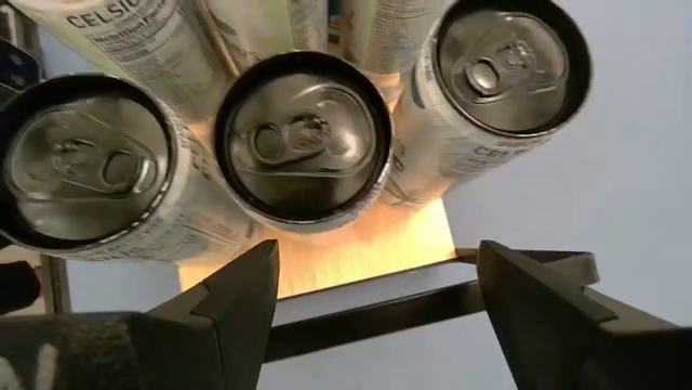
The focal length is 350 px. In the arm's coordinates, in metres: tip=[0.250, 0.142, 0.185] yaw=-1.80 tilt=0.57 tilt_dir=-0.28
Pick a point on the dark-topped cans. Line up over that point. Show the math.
Dark-topped cans: pixel (303, 137)
Going straight down, the gripper lands at: (358, 265)
Offset right in the picture ≈ -0.024 m
Offset up in the picture ≈ 0.034 m
Picture right, in the arm's axes = (cos(yaw), sin(yaw)) = (cos(-1.80), sin(-1.80)) = (-0.227, -0.974)
Picture up, in the arm's axes = (-sin(yaw), cos(yaw)) = (0.974, -0.227)
Move = offset right · picture right + offset up · picture up = -0.024 · (-0.227, -0.974) + 0.034 · (0.974, -0.227) = (0.039, 0.016) m
Target = tip + move = (0.250, 0.142) + (0.039, 0.016) = (0.289, 0.158) m
Length of the move = √(0.039² + 0.016²) = 0.042 m
Lined up to begin with (within 0.02 m)? 0.042 ≥ 0.02, so no
